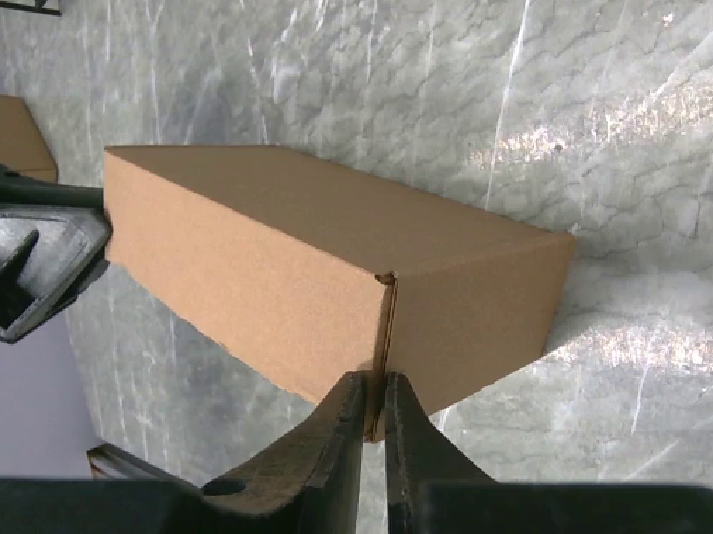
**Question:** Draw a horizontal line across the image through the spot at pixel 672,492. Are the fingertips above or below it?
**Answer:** above

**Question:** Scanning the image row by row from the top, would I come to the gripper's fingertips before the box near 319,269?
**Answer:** no

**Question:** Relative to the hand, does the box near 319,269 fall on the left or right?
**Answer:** left

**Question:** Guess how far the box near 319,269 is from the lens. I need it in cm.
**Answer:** 14.8

